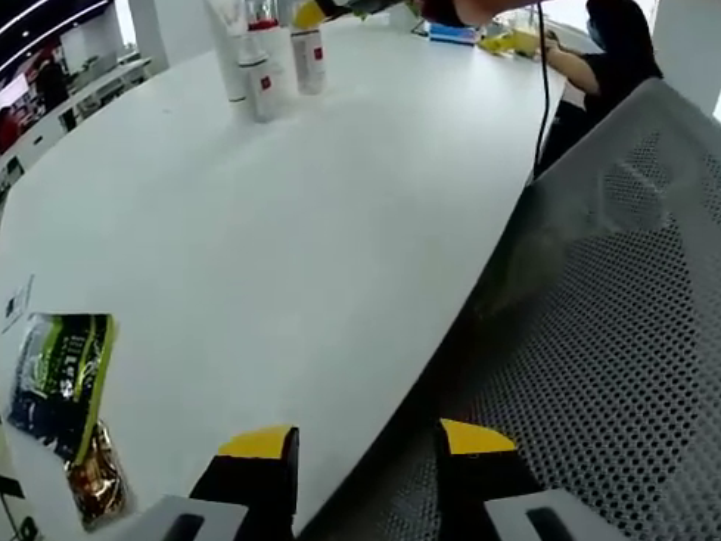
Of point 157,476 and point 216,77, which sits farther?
point 216,77

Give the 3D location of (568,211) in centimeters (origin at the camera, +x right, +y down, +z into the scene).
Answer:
(15.1, -4.5, 18.8)

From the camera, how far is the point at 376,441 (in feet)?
0.44

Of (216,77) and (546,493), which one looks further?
(216,77)

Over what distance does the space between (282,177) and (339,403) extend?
0.654ft

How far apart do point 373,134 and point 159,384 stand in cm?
29.6

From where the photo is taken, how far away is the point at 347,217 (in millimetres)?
228

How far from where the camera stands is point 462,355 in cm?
17.4

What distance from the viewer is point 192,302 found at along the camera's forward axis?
184 mm

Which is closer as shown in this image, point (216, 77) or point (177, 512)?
point (177, 512)

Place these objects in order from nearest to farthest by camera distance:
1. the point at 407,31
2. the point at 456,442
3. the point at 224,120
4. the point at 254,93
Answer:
1. the point at 456,442
2. the point at 254,93
3. the point at 224,120
4. the point at 407,31

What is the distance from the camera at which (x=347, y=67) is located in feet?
1.64

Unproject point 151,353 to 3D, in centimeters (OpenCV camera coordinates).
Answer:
(-13.4, 5.1, 16.1)

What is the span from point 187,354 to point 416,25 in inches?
46.07

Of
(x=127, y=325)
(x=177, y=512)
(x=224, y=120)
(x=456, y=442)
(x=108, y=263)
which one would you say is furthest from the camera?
(x=224, y=120)

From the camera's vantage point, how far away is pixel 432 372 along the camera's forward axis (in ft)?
0.53

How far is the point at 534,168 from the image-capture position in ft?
0.93

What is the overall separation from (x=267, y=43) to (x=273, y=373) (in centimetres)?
37.3

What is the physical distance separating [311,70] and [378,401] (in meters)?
0.35

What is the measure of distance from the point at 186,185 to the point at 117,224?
0.281 feet

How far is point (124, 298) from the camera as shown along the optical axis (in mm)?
187

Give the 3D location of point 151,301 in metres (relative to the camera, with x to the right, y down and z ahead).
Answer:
(-0.149, 0.020, 0.185)

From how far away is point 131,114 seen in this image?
1.602ft
